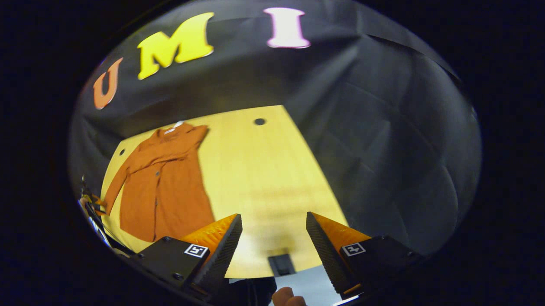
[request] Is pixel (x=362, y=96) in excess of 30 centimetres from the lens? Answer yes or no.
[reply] Yes.
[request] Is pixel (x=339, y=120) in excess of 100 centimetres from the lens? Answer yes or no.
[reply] No.
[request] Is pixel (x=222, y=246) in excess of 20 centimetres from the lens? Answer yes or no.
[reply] No.
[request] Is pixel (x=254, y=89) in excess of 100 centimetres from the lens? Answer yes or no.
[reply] No.
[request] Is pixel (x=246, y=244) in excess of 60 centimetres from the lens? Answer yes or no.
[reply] No.
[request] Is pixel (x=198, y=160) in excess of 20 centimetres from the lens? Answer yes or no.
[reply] Yes.
